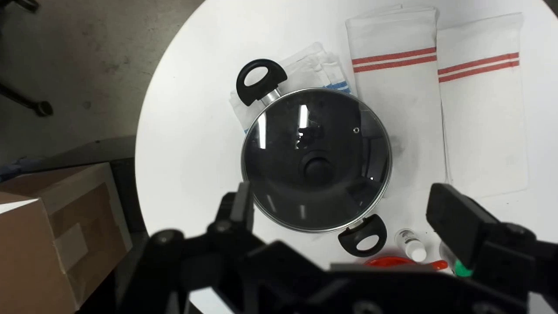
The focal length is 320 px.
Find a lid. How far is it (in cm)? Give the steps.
Location: (314, 201)
Opposite edges: (241, 160), (391, 160)
Size in pixels = 391 - 241 = 150 px
Physical size ~ 25.2 cm
Depth = focal length * physical size / size in pixels = 320 * 25.2 / 150 = 53.8 cm
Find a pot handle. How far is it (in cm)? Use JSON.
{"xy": [270, 76], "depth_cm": 51.0}
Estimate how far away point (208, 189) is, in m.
0.695
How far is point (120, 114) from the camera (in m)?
1.503
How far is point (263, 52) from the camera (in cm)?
60.2
